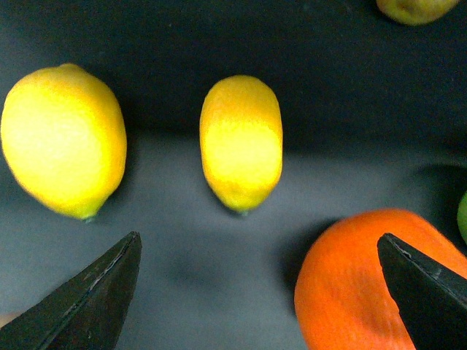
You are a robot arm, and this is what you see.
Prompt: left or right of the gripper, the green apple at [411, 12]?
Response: right

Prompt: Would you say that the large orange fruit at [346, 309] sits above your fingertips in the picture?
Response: no

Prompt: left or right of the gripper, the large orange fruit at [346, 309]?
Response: right

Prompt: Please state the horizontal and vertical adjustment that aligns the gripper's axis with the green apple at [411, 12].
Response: right 11.7 centimeters / up 6.9 centimeters

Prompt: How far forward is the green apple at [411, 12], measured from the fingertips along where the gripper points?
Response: roughly 15.9 centimeters

